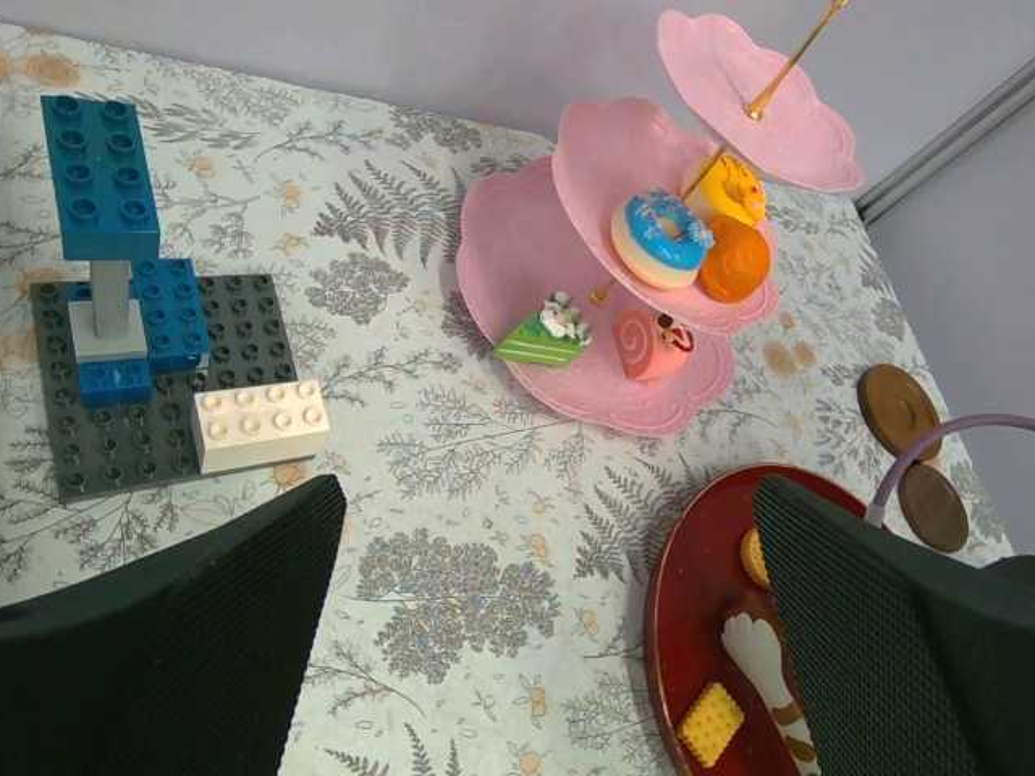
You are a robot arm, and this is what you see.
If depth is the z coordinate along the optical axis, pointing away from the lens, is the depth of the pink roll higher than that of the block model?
yes
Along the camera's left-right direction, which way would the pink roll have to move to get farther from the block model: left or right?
right
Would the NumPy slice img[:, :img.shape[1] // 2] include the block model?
yes
